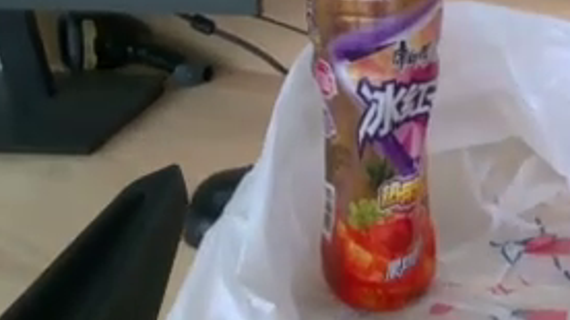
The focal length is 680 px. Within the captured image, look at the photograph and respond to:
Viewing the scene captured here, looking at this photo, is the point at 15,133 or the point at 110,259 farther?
the point at 15,133

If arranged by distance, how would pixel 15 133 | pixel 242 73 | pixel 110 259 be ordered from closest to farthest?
pixel 110 259 < pixel 15 133 < pixel 242 73

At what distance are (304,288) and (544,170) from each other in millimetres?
189

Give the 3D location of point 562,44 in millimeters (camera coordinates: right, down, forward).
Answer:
(164, -69, 385)

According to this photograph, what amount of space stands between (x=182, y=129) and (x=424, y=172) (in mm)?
347

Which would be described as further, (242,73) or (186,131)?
(242,73)

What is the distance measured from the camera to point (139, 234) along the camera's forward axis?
10.4 cm

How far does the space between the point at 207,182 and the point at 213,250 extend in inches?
6.08

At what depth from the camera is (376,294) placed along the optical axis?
0.365 m

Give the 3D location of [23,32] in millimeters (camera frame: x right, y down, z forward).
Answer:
(-238, -117, 690)

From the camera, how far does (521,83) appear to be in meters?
0.404

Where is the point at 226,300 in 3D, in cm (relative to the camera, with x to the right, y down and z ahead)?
(-2.5, 6.2, 30.4)

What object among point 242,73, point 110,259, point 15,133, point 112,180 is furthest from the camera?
point 242,73

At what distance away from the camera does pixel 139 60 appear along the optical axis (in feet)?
2.642

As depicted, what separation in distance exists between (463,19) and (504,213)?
0.132 metres

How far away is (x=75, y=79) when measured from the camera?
29.75 inches

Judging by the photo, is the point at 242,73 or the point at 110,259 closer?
the point at 110,259

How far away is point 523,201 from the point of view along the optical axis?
44.9 centimetres

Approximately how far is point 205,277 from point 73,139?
340 millimetres

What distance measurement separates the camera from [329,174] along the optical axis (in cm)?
36.2

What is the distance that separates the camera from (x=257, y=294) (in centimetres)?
30.9

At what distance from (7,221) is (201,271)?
24.5 cm

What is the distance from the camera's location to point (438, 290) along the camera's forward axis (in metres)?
0.385
